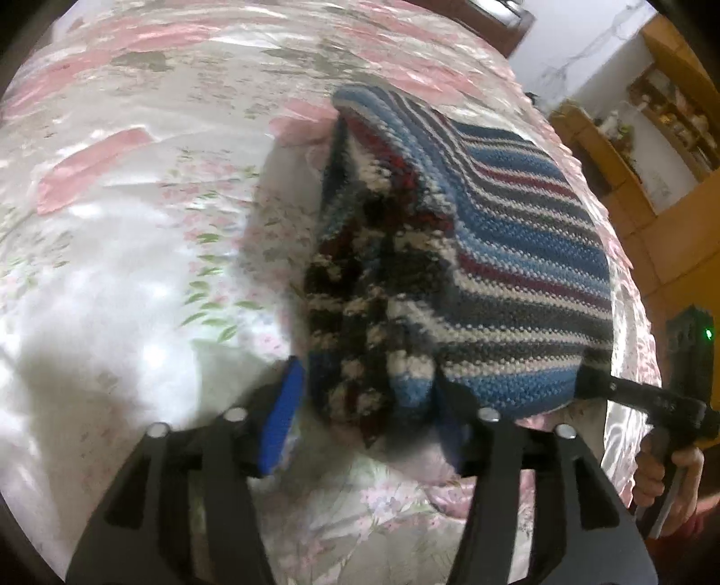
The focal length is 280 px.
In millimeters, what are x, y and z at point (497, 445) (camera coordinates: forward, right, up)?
(60, 37, -40)

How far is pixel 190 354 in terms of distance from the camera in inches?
3.67

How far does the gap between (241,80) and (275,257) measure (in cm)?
21.7

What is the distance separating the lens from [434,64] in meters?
0.482

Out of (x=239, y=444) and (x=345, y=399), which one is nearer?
(x=239, y=444)

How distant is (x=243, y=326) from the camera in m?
0.108

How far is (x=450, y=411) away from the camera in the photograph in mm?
80

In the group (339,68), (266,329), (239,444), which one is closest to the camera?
(239,444)

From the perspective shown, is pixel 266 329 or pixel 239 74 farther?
pixel 239 74

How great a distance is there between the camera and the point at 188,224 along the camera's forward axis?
116mm

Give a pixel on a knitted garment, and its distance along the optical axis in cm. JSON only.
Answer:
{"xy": [518, 252], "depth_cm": 14.4}

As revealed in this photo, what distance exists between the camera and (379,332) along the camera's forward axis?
3.69 inches

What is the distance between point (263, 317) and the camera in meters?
0.114

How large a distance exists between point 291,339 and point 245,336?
0.020 meters

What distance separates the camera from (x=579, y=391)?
15.2cm

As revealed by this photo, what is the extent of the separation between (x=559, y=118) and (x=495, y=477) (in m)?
2.454

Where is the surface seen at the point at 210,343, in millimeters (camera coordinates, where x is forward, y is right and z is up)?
(99, -61, -19)

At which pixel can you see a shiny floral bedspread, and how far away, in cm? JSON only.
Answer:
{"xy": [135, 203], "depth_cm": 10.6}

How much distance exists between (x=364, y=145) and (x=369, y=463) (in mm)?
133
